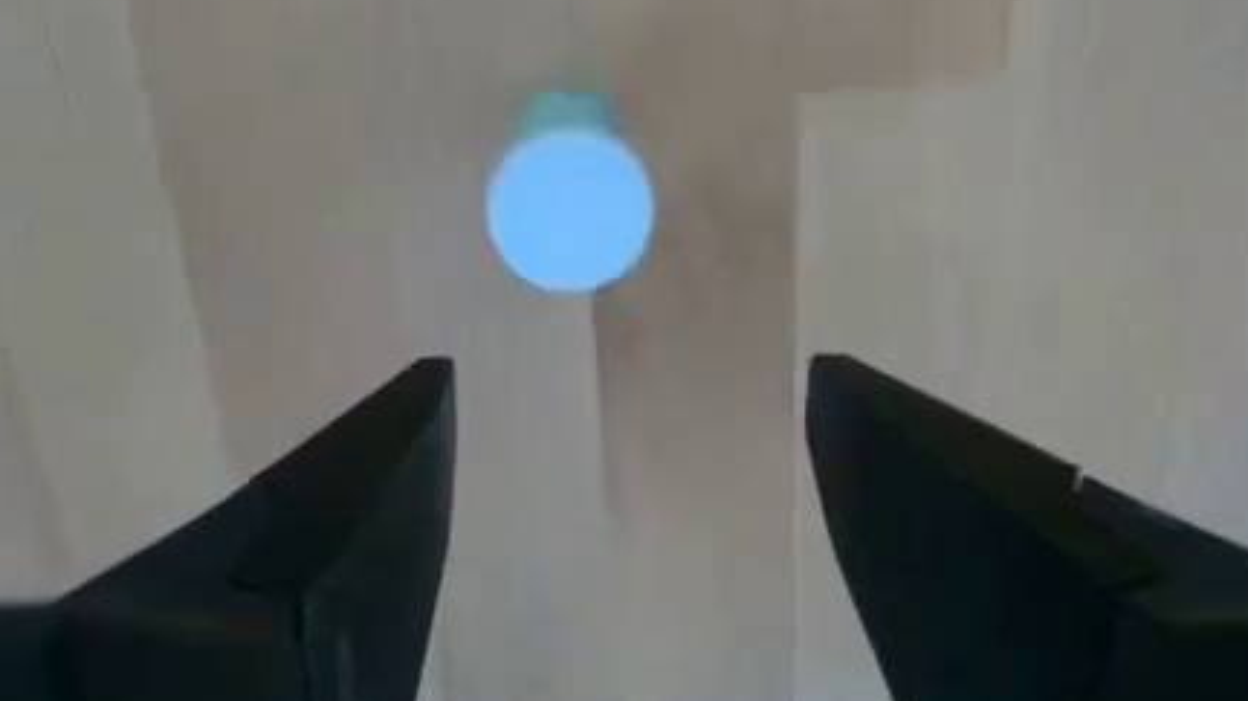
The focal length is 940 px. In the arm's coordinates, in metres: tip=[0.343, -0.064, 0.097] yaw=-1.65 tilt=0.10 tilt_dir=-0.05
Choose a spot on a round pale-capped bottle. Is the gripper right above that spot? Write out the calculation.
Round pale-capped bottle: pixel (571, 207)
Spot straight below the gripper: (613, 289)
Offset right in the picture ≈ -0.007 m
Offset up in the picture ≈ 0.013 m
Picture right, in the arm's axes = (cos(yaw), sin(yaw)) = (cos(-1.65), sin(-1.65)) = (-0.079, -0.997)
Picture up, in the arm's axes = (-sin(yaw), cos(yaw)) = (0.997, -0.079)
Move = offset right × picture right + offset up × picture up = -0.007 × (-0.079, -0.997) + 0.013 × (0.997, -0.079) = (0.014, 0.006) m
Goal = tip + move = (0.343, -0.064) + (0.014, 0.006) = (0.357, -0.058) m
Distance to move = √(0.014² + 0.006²) = 0.015 m
Lined up (within 0.02 m)? 0.015 < 0.02, so yes
